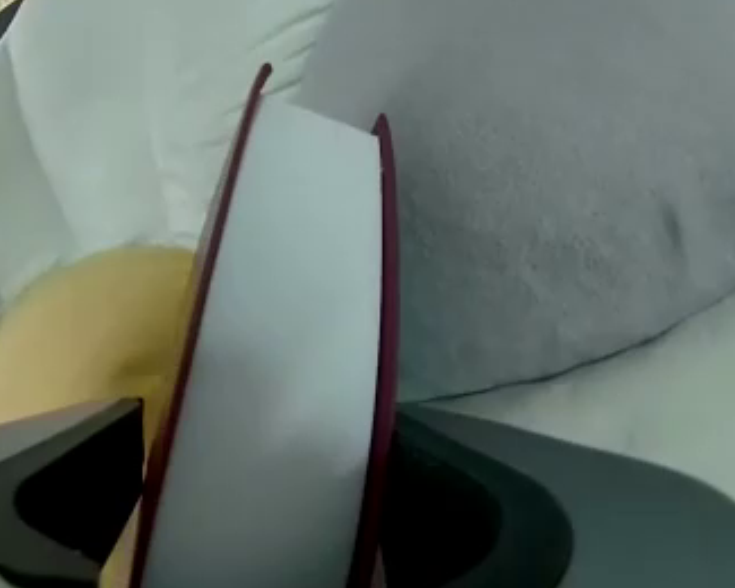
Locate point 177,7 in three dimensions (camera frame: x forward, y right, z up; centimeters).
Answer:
(18.1, -13.4, 22.7)

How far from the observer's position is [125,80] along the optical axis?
8.35 inches

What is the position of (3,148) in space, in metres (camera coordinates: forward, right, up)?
(0.215, -0.401, 0.158)

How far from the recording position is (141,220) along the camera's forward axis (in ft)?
0.902

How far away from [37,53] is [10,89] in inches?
2.43

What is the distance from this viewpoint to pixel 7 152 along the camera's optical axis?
0.219 m

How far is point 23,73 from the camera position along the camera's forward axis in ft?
0.630

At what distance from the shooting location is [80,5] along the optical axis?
0.586 ft

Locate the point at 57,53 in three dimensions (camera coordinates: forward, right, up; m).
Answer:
(0.191, -0.294, 0.242)

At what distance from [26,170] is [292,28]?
346mm

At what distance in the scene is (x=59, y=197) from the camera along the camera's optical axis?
26.2 cm

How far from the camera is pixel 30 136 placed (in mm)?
224

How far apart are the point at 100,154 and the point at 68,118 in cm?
5.7

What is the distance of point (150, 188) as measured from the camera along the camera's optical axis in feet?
0.862

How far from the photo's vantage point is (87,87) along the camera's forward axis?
21.0 cm
